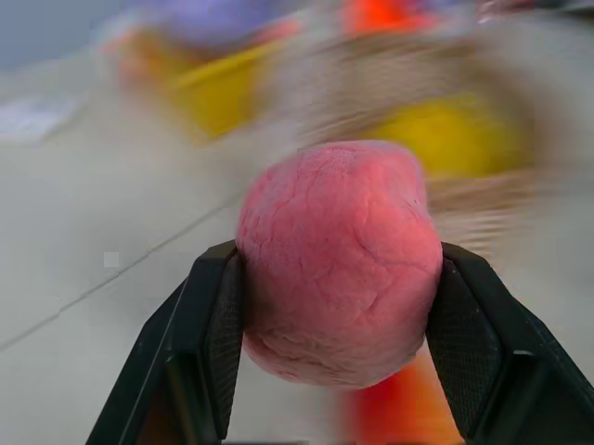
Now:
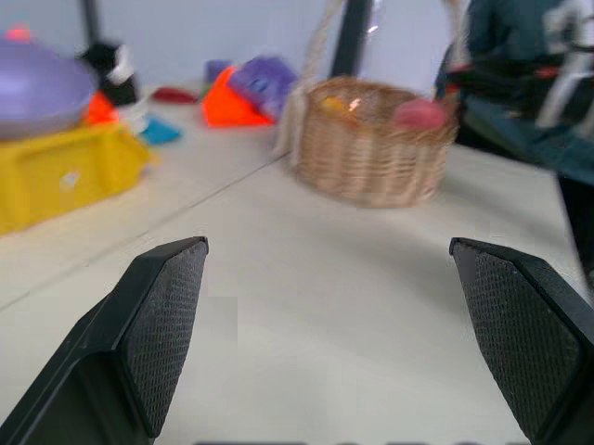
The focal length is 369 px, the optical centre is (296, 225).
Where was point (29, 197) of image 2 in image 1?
[207, 119]
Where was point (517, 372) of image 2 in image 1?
on the gripper
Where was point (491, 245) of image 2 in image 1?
on the gripper
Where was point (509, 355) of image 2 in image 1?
on the gripper
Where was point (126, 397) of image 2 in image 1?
on the gripper
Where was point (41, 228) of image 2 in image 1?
[216, 147]
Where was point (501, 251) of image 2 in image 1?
on the gripper
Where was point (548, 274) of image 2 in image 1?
on the gripper
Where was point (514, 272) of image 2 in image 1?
on the gripper
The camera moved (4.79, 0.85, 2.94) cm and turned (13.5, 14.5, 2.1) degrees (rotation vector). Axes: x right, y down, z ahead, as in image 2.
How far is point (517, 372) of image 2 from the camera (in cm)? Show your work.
Same point in image 1: it moves with the camera, so can't triangulate
Depth by eye: about 7.2 cm
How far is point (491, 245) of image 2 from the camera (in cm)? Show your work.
Same point in image 1: it moves with the camera, so can't triangulate
Depth by eye: about 9.1 cm
